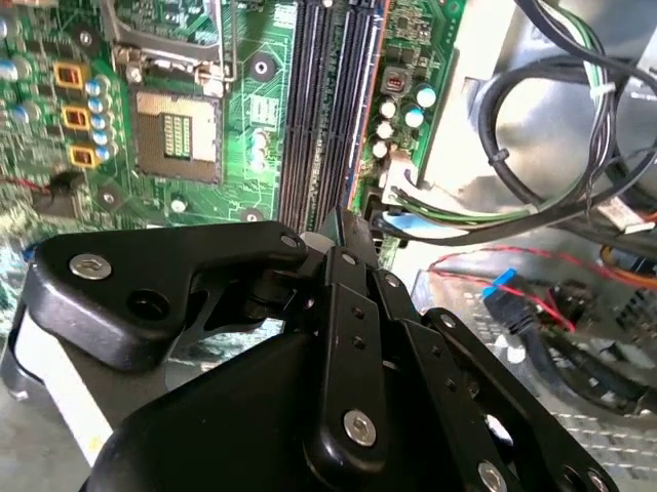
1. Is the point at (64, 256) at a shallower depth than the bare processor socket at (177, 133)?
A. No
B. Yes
B
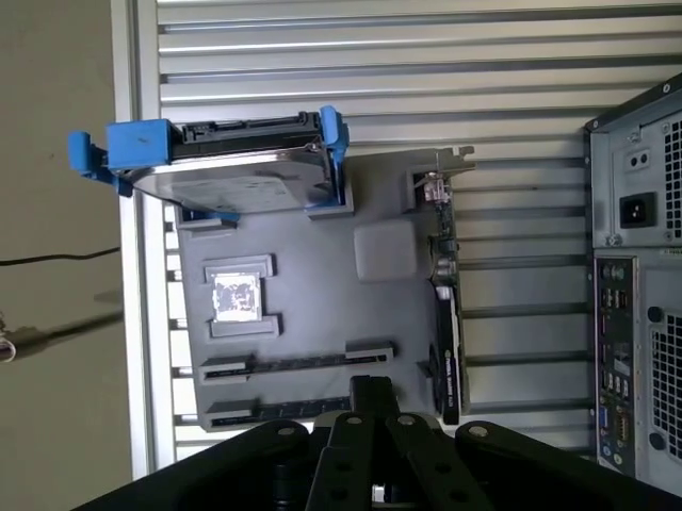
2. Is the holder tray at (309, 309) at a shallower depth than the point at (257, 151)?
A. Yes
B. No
B
